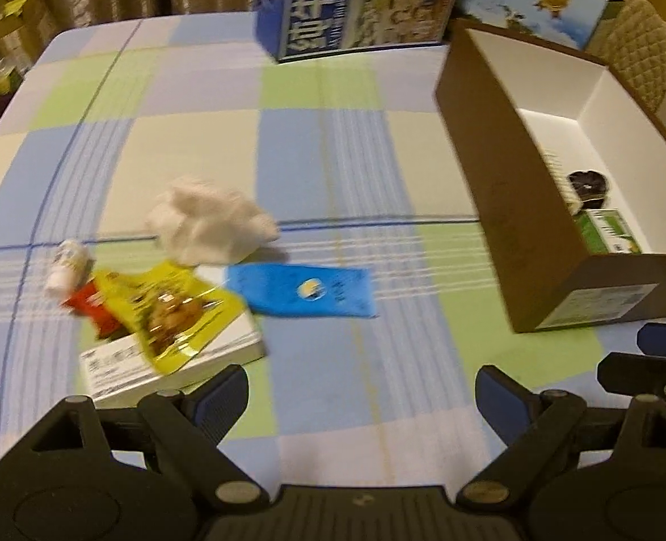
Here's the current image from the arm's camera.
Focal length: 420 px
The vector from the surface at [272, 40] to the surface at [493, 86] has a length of 0.302 metres.
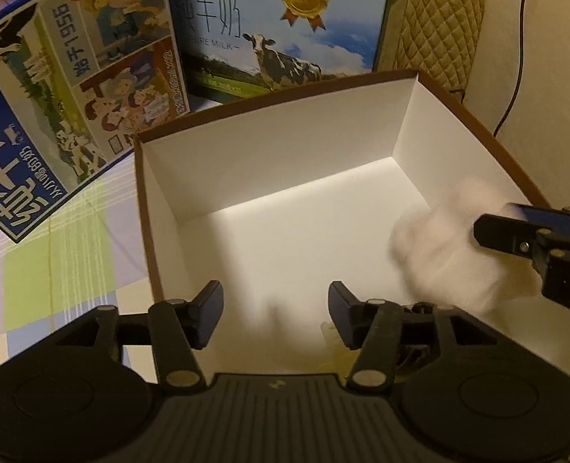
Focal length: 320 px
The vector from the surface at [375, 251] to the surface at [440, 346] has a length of 0.216 metres.
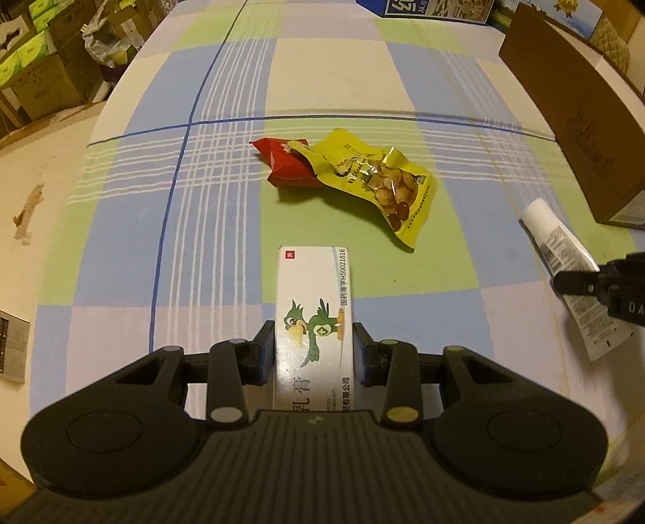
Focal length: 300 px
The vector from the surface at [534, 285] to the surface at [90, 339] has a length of 0.331 metres.
